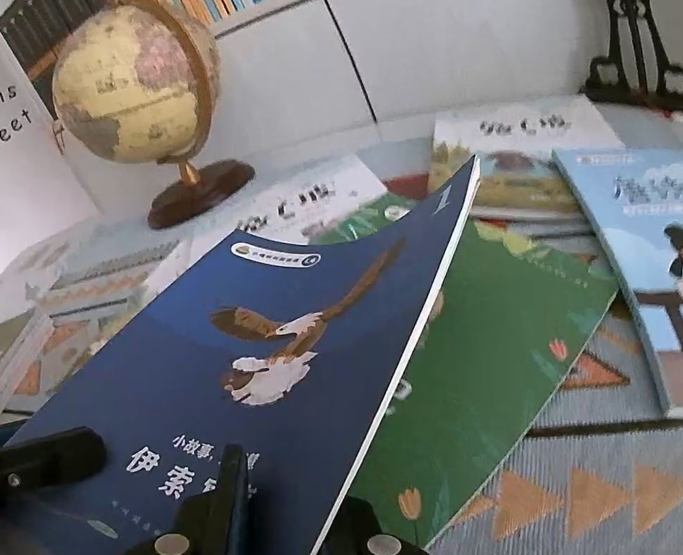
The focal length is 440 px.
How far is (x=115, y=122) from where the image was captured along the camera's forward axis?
36.5 cm

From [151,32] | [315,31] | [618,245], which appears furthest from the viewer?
[315,31]

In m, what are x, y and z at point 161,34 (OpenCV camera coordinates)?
(-0.158, -0.242, 0.348)

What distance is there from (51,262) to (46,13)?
1.368ft

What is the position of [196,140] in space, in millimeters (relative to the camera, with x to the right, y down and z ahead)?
(-149, -152, 435)

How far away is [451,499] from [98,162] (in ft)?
2.310

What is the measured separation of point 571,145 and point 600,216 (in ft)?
0.397

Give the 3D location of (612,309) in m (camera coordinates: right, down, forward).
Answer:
(0.135, 0.009, 0.186)

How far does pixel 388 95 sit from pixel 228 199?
231 millimetres

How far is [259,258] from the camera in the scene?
9.35 inches

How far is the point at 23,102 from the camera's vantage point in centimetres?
155.3

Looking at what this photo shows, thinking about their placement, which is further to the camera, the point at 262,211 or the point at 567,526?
the point at 262,211

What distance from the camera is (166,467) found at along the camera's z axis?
0.138m

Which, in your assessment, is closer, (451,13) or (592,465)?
(592,465)

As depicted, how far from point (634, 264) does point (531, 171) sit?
0.127 metres

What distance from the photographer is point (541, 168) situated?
0.978 feet

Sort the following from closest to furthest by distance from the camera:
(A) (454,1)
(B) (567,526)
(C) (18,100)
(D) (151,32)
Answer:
(B) (567,526), (D) (151,32), (A) (454,1), (C) (18,100)

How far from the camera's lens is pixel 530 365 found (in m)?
0.168

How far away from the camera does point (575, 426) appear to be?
0.147m

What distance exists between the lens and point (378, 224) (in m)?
0.273

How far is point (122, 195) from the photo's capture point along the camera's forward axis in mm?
657

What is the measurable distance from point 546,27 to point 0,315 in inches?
32.28

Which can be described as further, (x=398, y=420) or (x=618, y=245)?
(x=618, y=245)
